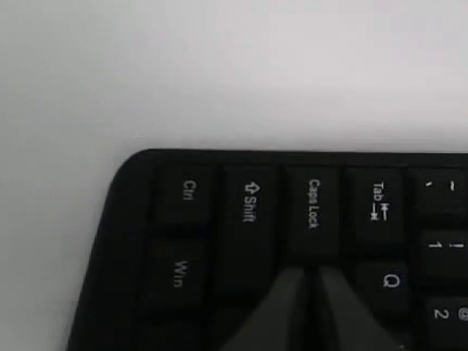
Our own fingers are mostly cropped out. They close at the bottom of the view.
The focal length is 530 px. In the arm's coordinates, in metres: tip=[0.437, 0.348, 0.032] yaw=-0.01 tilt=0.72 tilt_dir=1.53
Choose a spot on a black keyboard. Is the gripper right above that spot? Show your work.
Black keyboard: pixel (207, 205)
Where the gripper would land: (301, 347)
Gap right in the picture ≈ -0.028 m
Gap up in the picture ≈ 0.038 m
Picture right, in the arm's axes = (cos(yaw), sin(yaw)) = (cos(-0.01), sin(-0.01)) = (1.000, -0.010)
Picture up, in the arm's axes = (-sin(yaw), cos(yaw)) = (0.010, 1.000)
Move = gap right × picture right + gap up × picture up = -0.028 × (1.000, -0.010) + 0.038 × (0.010, 1.000) = (-0.028, 0.038) m
New position = tip + move = (0.437, 0.348) + (-0.028, 0.038) = (0.409, 0.386) m
Distance to move = √((-0.028)² + 0.038²) = 0.047 m
Lined up (within 0.02 m)? 0.047 ≥ 0.02, so no
